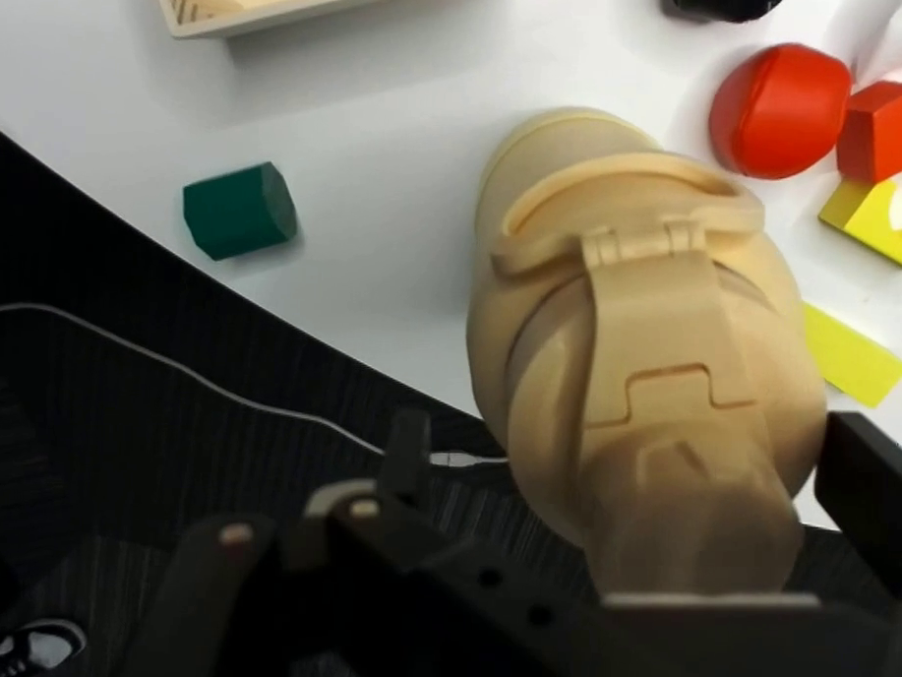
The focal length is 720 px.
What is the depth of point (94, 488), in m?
1.427
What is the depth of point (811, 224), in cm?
37.4
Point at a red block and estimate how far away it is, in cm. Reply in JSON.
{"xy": [778, 109], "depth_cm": 31.0}
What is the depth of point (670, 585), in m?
0.134
